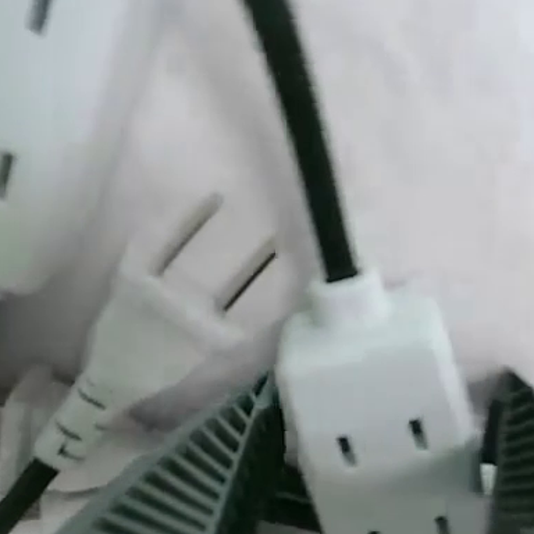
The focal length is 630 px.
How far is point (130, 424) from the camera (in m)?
0.121
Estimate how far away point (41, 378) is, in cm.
11.6
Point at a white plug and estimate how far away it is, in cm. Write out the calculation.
Position in the image: (377, 408)
Opposite edges: (298, 446), (466, 398)
Apparent size = sqrt((466 - 298)**2 + (446 - 398)**2) = 175 px
Actual size ~ 3.0 cm
Distance from the camera = focal length * actual size / apparent size = 630 * 3.0 / 175 = 10.8 cm
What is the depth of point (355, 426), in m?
0.107
